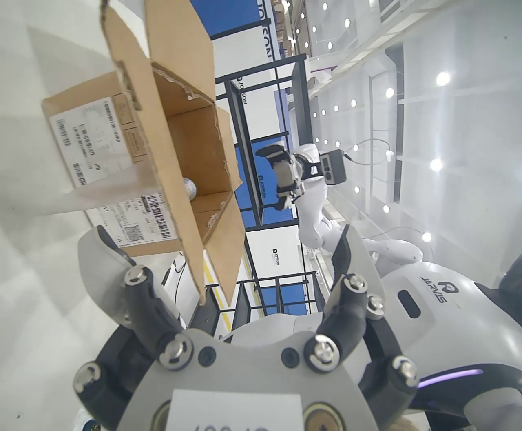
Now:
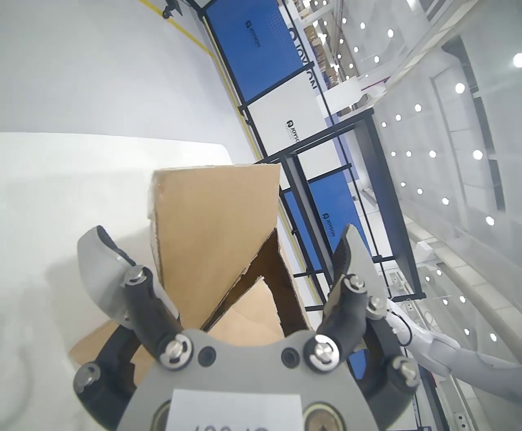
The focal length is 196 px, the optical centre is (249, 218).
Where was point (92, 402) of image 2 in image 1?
on the gripper
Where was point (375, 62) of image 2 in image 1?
[328, 48]
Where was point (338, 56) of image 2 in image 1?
[297, 31]
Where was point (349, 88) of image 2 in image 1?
hidden
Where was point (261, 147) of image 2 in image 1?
hidden
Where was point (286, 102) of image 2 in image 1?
[240, 57]
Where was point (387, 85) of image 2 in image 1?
[333, 73]
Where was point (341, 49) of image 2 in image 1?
[300, 24]
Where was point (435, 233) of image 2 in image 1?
[344, 214]
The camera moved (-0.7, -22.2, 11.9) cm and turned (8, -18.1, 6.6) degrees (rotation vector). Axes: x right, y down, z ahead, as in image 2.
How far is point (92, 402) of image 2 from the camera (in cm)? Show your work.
In image 1: it moves with the camera, so can't triangulate
Depth by eye ≈ 5.8 cm
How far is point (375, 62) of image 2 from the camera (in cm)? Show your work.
In image 1: (328, 48)
Lens distortion: too large to triangulate
Depth by eye ≈ 413.1 cm
